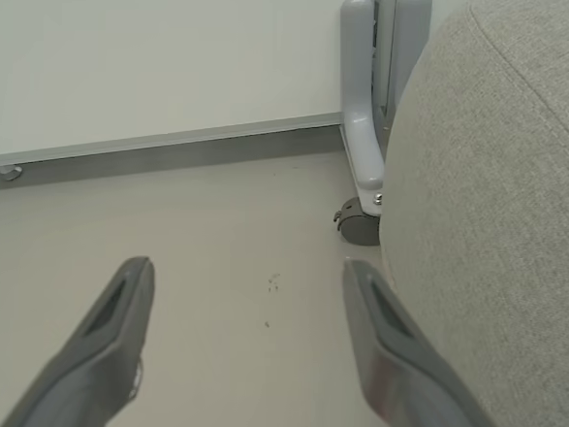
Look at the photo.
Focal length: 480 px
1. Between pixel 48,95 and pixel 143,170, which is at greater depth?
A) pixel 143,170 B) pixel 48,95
A)
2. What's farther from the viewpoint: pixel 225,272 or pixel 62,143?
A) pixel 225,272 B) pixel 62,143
B)
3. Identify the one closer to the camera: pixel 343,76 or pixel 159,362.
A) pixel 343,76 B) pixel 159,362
B)
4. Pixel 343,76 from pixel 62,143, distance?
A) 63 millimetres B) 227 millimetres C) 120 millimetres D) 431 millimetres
D)
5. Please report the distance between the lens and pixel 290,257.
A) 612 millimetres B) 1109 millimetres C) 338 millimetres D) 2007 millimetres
A)
